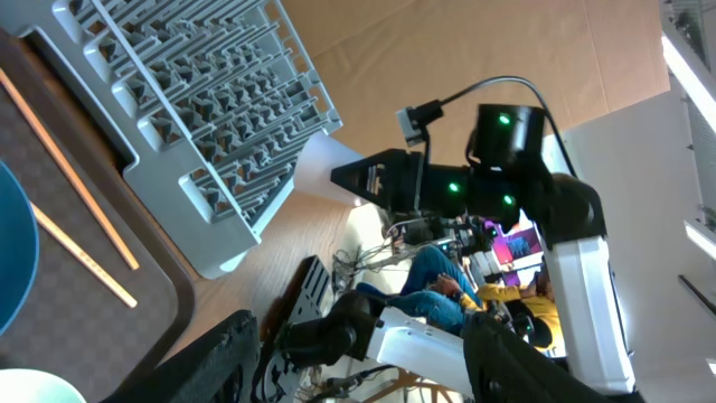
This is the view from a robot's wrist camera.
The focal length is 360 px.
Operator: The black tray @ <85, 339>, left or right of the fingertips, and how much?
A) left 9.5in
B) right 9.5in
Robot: A
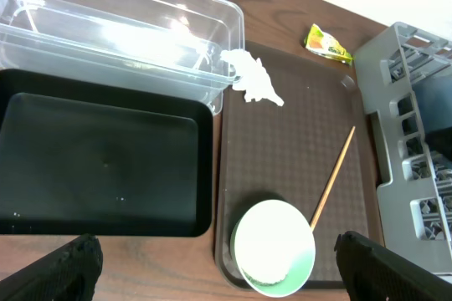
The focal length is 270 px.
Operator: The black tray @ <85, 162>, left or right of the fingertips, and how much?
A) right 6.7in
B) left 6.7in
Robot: B
